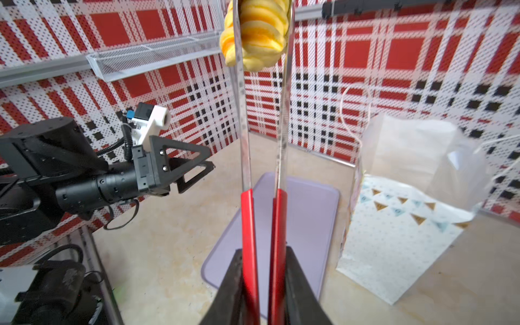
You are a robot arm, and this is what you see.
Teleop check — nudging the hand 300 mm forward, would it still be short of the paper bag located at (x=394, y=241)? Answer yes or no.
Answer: No.
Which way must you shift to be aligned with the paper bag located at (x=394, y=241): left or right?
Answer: Right.
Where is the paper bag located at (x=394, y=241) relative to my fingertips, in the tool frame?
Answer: 199 mm to the right, 141 mm down, 128 mm forward.
